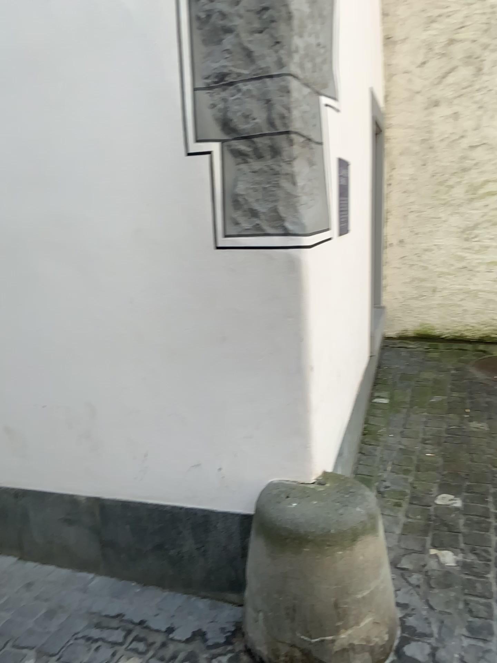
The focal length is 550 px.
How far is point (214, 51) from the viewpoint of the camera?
1.56 m

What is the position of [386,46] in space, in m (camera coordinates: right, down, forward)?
(1.07, -2.23, 4.35)

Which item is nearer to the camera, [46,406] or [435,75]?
[46,406]

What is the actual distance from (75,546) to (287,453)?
42.1 inches

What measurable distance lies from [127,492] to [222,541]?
408 mm

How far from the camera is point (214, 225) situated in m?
1.66

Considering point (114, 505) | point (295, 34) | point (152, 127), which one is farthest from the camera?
point (114, 505)

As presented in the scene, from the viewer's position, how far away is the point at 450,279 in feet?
14.5

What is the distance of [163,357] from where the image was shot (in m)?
1.84

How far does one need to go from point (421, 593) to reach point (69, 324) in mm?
1520

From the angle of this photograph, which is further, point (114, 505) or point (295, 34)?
point (114, 505)

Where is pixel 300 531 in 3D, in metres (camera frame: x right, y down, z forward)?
(0.14, 0.55, 1.51)

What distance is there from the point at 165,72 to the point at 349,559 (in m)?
1.48

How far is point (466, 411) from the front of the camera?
3.23 metres

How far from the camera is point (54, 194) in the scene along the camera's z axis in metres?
1.89

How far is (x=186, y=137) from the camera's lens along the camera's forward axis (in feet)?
5.37

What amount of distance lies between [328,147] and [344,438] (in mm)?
1407

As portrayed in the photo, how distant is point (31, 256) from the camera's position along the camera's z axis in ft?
6.57

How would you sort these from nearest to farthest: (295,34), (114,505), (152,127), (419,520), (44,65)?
1. (295,34)
2. (152,127)
3. (44,65)
4. (114,505)
5. (419,520)

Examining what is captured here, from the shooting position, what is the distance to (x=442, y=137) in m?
4.26

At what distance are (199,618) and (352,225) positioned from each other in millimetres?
1590

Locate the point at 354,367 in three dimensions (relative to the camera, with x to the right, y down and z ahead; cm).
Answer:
(46, 17, 240)

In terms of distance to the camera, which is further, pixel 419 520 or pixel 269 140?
pixel 419 520
